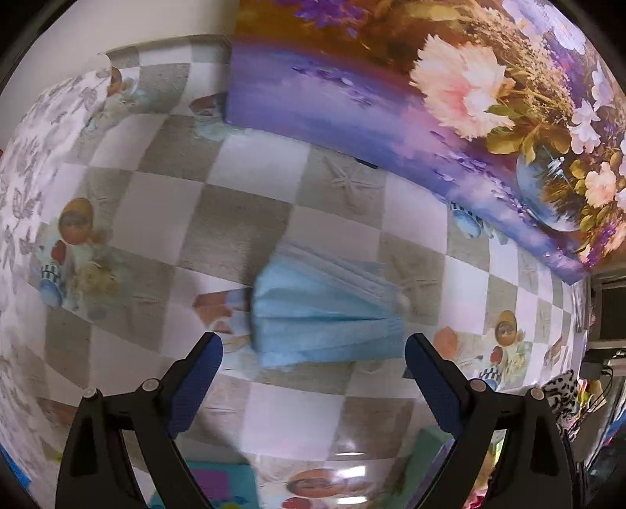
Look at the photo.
From where the picture was taken, the flower painting at pixel (450, 98) is about 108 millimetres away.
In reality, the blue face mask at pixel (325, 313) is 63 millimetres wide.
Measured point to point, the flower painting at pixel (450, 98) and the blue face mask at pixel (325, 313) are 163 millimetres apart.
